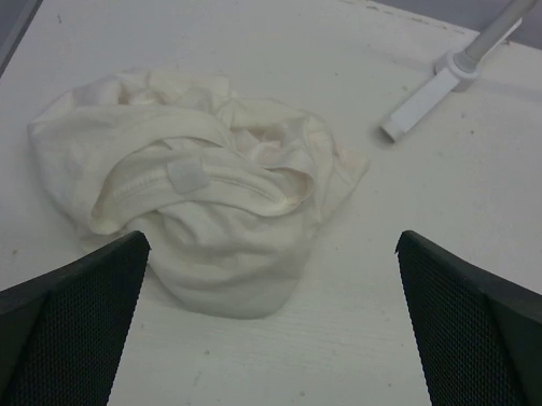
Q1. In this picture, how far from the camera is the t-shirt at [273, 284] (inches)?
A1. I'd say 14.9 in.

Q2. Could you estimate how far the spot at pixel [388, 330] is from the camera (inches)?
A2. Looks like 16.5 in.

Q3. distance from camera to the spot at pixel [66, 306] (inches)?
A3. 3.8 in from the camera.

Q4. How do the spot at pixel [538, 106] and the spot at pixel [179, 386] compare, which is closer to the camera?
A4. The spot at pixel [179, 386] is nearer.

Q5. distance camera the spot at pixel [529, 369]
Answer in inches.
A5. Its depth is about 2.9 in.

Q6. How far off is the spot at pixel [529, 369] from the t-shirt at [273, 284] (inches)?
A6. Around 12.3 in.

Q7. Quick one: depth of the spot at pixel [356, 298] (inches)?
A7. About 16.8 in.

